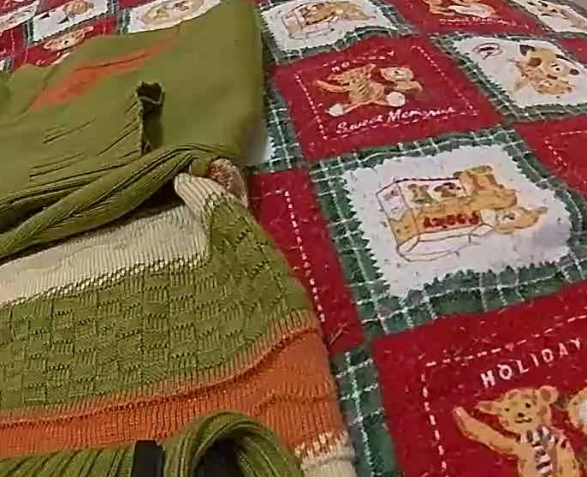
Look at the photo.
Please tell me the depth of pixel <411, 177> as seen from the camera. Round it. 20 centimetres
How far is pixel <133, 230> from me, looking through this camera? Round it. 19 centimetres
In terms of distance to the camera, which is greater: pixel <2, 421> or pixel <566, 106>? Pixel <566, 106>
Please report the distance between the lens and pixel <260, 139>. Round it. 23 centimetres
Which of these is closer to the viewer: pixel <329, 441> or pixel <181, 280>? Pixel <329, 441>
How far would I have to move to get from pixel <566, 106> to pixel <329, 441> in a straight line? Round it. 20 centimetres
